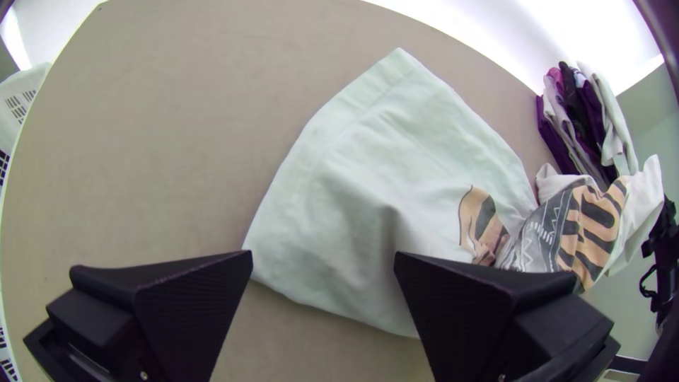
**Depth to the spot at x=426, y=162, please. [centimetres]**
21.1 cm, roughly.

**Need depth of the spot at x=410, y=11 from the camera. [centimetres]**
30.9 cm from the camera.

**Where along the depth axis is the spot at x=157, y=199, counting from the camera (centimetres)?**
I'd estimate 15.0 cm.

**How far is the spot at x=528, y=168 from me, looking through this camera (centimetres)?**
About 28.6 cm from the camera.

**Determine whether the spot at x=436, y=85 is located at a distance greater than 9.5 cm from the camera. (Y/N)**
Y

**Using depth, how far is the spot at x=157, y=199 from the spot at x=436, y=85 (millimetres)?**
274 mm

